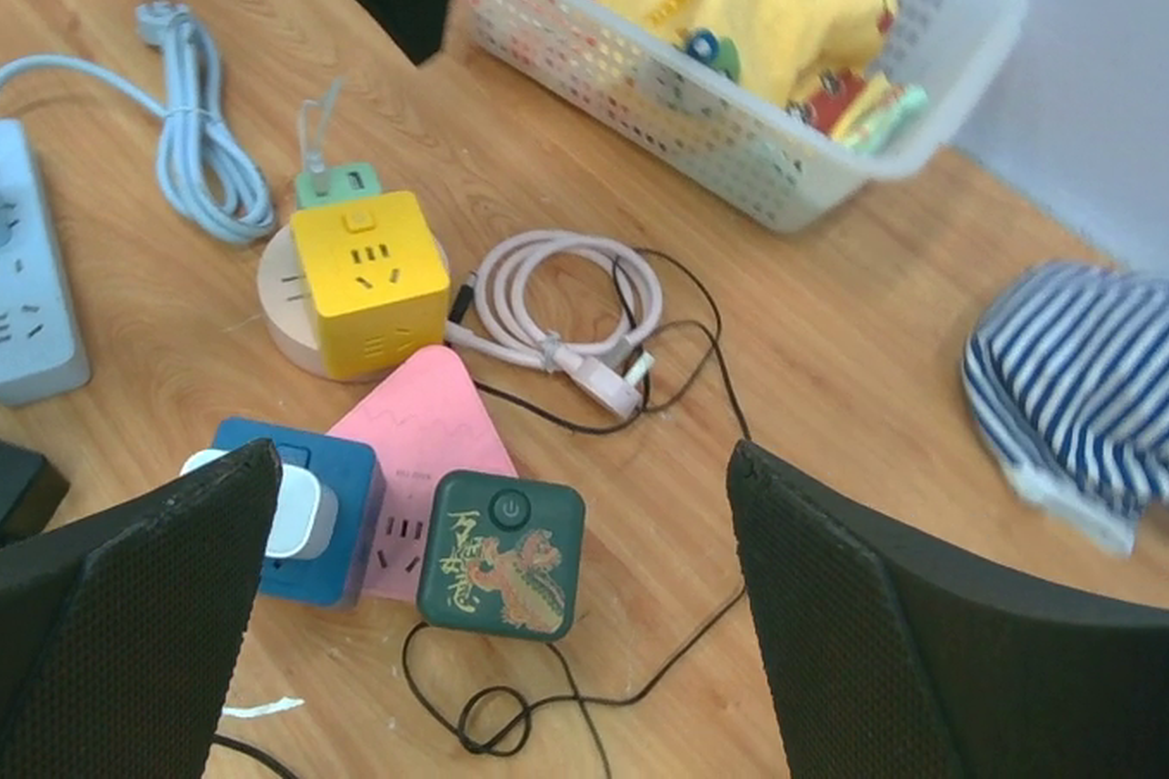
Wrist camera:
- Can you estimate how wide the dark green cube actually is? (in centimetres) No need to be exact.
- 5 centimeters.
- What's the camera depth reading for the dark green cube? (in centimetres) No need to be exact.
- 27 centimeters.
